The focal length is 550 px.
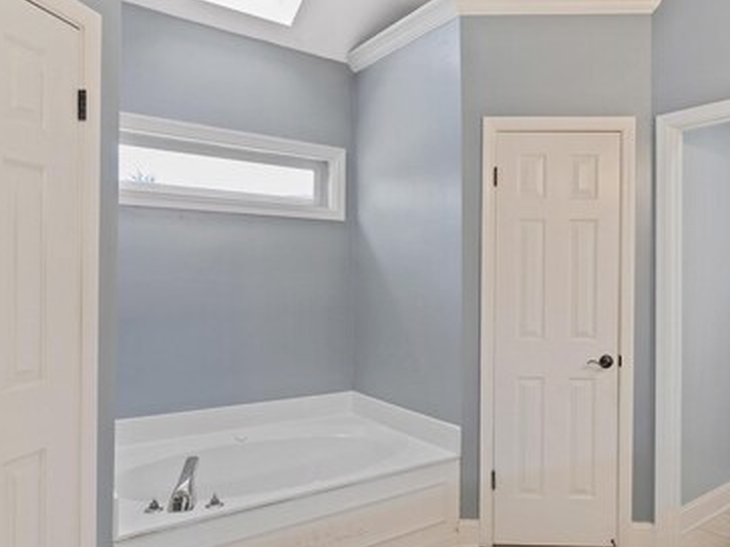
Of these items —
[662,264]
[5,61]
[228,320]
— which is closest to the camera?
[5,61]

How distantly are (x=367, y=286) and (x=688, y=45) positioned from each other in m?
2.16

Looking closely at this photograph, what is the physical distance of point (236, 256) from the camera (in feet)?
10.8

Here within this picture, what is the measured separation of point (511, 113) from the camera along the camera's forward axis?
2662 mm

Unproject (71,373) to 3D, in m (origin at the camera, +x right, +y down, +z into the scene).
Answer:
(-0.85, 0.30, 1.80)

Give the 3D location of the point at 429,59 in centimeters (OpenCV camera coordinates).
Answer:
(36, -114, 296)

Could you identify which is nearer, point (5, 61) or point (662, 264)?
point (5, 61)

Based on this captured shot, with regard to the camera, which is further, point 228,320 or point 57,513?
point 228,320

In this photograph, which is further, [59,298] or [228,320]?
[228,320]

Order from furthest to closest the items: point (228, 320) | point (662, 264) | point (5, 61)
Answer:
point (228, 320), point (662, 264), point (5, 61)

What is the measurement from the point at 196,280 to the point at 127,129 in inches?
32.3

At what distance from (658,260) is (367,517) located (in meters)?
1.78

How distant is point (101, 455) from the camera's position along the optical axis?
1929 mm

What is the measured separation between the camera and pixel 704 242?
8.81 feet

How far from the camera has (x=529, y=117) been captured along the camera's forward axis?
103 inches

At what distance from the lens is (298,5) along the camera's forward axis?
3206 mm

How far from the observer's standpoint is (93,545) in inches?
73.0

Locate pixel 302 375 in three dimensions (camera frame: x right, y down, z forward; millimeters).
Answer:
(-349, 623, 3468)

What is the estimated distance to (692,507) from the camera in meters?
2.57

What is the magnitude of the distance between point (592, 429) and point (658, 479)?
15.2 inches

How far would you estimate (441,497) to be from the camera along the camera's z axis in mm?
2625

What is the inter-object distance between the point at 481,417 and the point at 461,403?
0.12 m

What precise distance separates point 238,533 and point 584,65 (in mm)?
2552
